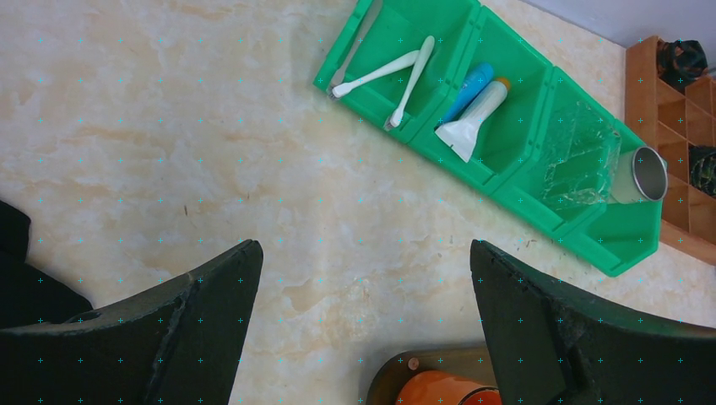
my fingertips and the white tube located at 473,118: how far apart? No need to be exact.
315 mm
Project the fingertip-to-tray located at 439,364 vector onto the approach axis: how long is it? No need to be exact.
33 mm
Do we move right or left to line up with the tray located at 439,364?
Right
